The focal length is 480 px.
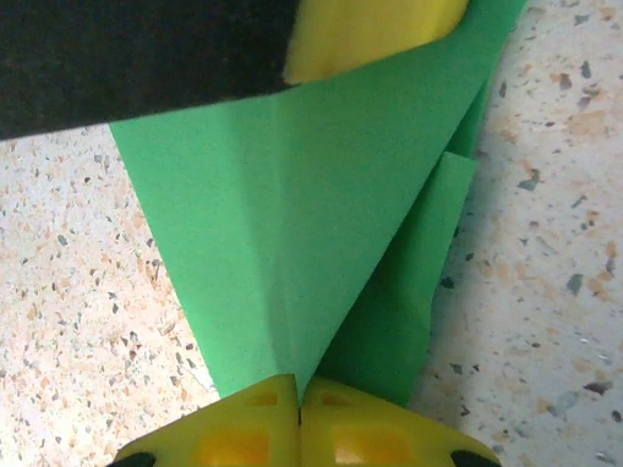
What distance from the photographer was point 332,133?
8.9 cm

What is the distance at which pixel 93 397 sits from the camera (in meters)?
0.13

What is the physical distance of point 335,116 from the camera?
8.9cm

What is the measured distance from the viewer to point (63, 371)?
135mm

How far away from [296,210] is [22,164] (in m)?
0.10

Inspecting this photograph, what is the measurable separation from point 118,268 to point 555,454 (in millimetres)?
104

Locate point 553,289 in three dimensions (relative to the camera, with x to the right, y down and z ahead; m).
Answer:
(0.038, 0.009, 0.076)

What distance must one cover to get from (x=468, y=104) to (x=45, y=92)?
0.06 m

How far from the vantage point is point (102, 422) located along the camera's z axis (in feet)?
0.41

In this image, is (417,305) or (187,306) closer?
(417,305)

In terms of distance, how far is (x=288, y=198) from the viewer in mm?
94

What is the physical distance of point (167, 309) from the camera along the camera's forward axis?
11.5 centimetres

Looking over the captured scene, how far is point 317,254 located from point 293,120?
2.7 cm

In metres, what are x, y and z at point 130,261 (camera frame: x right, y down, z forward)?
(-0.047, 0.007, 0.122)

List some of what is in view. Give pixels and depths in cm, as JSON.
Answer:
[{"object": "green paper", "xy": [305, 205], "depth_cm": 9.2}]

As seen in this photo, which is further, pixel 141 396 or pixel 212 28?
pixel 141 396

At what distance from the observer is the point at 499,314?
79mm

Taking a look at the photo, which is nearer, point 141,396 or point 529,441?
point 529,441
